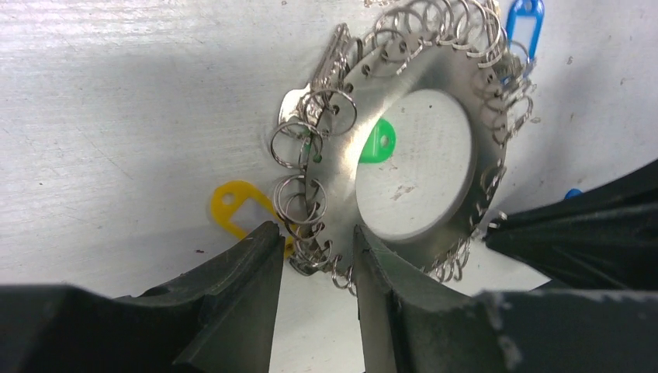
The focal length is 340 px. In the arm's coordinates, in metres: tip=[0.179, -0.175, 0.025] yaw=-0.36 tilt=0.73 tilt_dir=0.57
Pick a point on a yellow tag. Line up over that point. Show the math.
Yellow tag: pixel (236, 190)
Spot straight below the gripper: (301, 215)
Error right in the picture ~ -0.029 m
Error up in the picture ~ 0.017 m
Picture right, in the arm's axes = (cos(yaw), sin(yaw)) = (cos(-0.36), sin(-0.36)) = (0.936, -0.352)
Picture up, in the arm's axes = (-sin(yaw), cos(yaw)) = (0.352, 0.936)
Move = error right * picture right + error up * picture up = -0.029 * (0.936, -0.352) + 0.017 * (0.352, 0.936) = (-0.021, 0.026) m
Goal = tip + move = (0.179, -0.175) + (-0.021, 0.026) = (0.158, -0.149) m
Length of the move = sqrt((-0.021)**2 + 0.026**2) = 0.033 m
Lined up before the move (within 0.02 m)? 0.033 >= 0.02, so no
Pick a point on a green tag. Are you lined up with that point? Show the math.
Green tag: pixel (380, 144)
Spot straight below the gripper: (301, 215)
Error right in the picture ~ 0.044 m
Error up in the picture ~ 0.031 m
Picture right, in the arm's axes = (cos(yaw), sin(yaw)) = (cos(-0.36), sin(-0.36)) = (0.936, -0.352)
Picture up, in the arm's axes = (-sin(yaw), cos(yaw)) = (0.352, 0.936)
Move = error right * picture right + error up * picture up = 0.044 * (0.936, -0.352) + 0.031 * (0.352, 0.936) = (0.052, 0.014) m
Goal = tip + move = (0.179, -0.175) + (0.052, 0.014) = (0.231, -0.161) m
Length of the move = sqrt(0.052**2 + 0.014**2) = 0.054 m
Lined up (within 0.02 m)? 0.054 >= 0.02, so no
